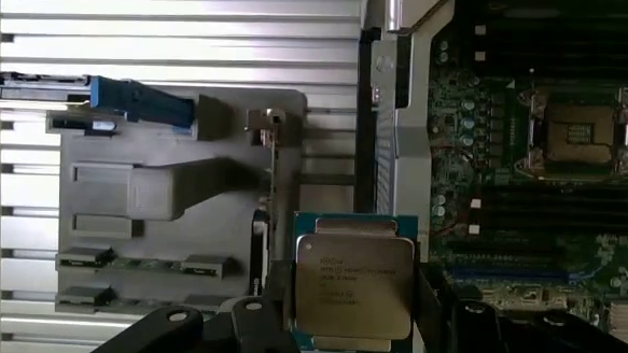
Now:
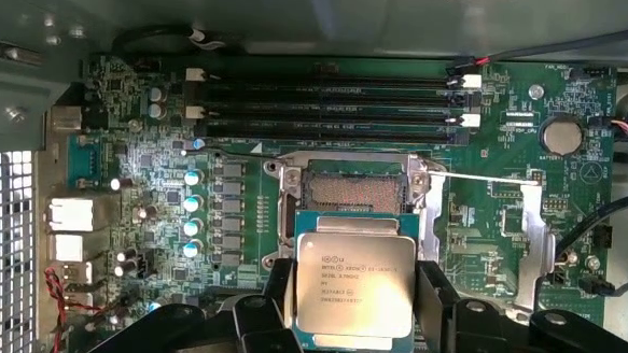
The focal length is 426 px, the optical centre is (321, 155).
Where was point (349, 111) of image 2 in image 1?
[578, 58]
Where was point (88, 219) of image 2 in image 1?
hidden
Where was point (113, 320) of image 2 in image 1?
hidden
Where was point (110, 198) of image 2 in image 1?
hidden
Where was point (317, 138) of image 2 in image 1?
[556, 77]
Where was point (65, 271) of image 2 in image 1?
hidden
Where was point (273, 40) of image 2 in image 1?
[545, 5]
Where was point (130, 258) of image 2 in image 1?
hidden
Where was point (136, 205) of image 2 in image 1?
hidden
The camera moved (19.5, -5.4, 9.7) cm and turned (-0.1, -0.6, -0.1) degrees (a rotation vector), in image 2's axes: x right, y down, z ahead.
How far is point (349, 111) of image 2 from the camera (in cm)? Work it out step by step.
In image 1: (578, 58)
Lens distortion: small
With the camera's turn undone = (578, 58) rotated by (0.1, 0.6, 0.1) degrees = (584, 57)
Parallax in x = 584 - 349 = 235 px
Pixels from centre = 584 - 321 = 263 px
Depth = (focal length * move right - pixels from centre * move ahead) / parallax = (426 * 19.5 - 263 * 9.7) / 235 = (8307 - 2551.1) / 235 = 5755.9 / 235 = 24.5 cm
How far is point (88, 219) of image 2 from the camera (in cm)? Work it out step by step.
In image 1: hidden, so can't triangulate
Estimated depth ≈ 22.2 cm
